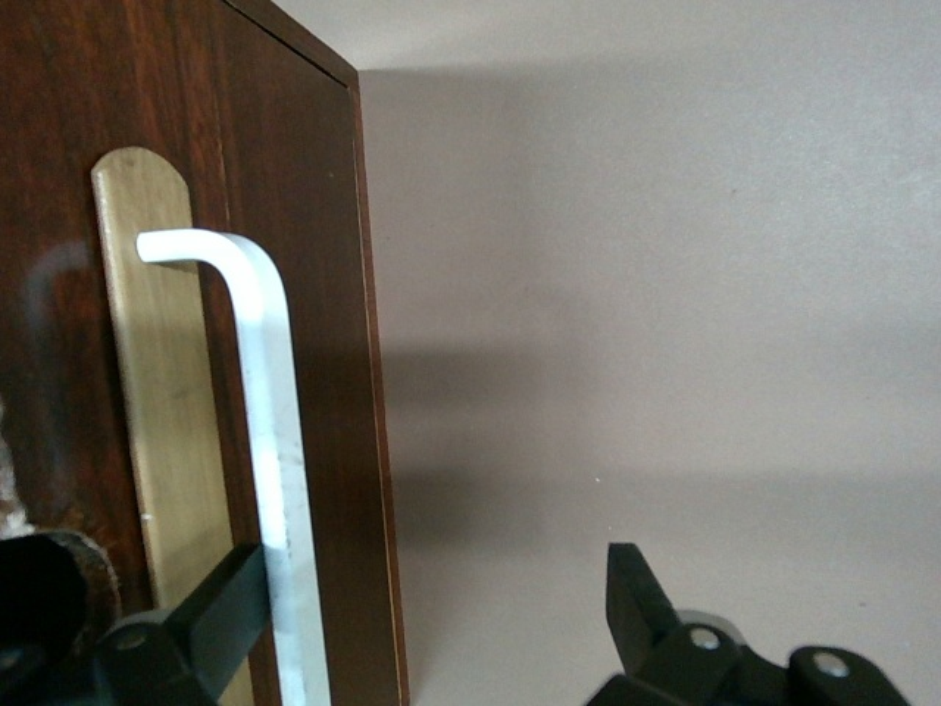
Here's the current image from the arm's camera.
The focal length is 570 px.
sideways move to the bar at (272, 441) - Left by 3.8 cm.
Up/down to aim the gripper at the bar at (272, 441) (camera frame) - Up.
